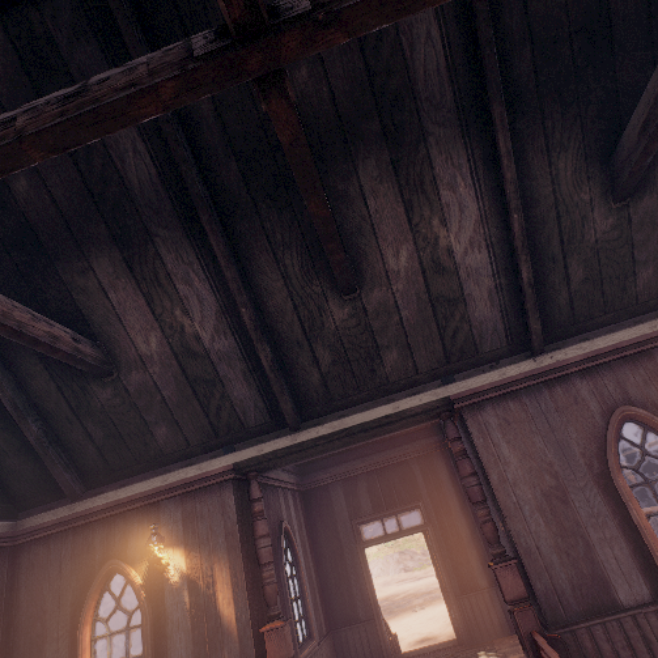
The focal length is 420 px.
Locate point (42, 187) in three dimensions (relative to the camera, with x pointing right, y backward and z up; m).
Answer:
(-3.86, -5.68, 1.90)

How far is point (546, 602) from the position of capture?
526 cm

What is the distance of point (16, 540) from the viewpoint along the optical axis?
7.16m

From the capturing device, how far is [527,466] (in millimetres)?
5916

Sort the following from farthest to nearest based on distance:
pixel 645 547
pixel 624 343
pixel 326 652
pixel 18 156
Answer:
pixel 326 652 → pixel 624 343 → pixel 645 547 → pixel 18 156

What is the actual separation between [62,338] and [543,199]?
6.93 m

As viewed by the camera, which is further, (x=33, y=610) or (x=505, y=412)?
(x=33, y=610)

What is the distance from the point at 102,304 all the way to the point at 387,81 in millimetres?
5045

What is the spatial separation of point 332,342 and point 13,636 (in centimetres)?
677

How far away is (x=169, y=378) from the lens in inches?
263

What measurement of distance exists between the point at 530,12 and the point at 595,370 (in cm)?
489

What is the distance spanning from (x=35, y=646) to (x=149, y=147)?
761 cm

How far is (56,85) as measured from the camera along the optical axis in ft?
17.3

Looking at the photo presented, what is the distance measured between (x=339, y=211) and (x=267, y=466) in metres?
4.23

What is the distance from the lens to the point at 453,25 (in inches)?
202

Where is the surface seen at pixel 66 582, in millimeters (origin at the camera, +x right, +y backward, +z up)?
(-4198, -6747, -4057)

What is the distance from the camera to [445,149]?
561 centimetres

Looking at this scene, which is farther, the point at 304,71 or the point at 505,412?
the point at 505,412

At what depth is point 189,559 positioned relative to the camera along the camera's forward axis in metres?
6.46

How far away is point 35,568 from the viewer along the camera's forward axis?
22.8ft

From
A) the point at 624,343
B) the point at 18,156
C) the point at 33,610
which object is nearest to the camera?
the point at 18,156

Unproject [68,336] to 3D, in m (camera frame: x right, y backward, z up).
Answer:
(-3.62, -5.87, -0.11)

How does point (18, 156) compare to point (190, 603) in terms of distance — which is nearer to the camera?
point (18, 156)
